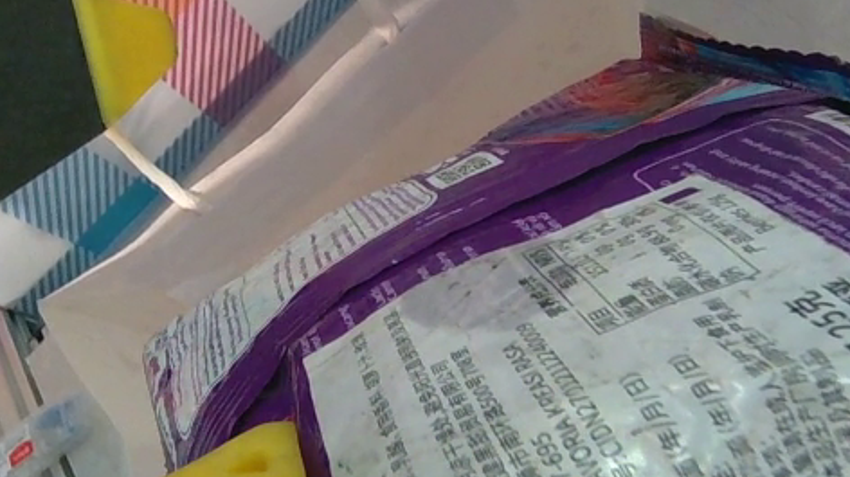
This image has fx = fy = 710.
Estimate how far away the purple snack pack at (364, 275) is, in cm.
11.5
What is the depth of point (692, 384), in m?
0.068
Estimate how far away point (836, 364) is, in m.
0.066
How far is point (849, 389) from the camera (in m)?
0.064
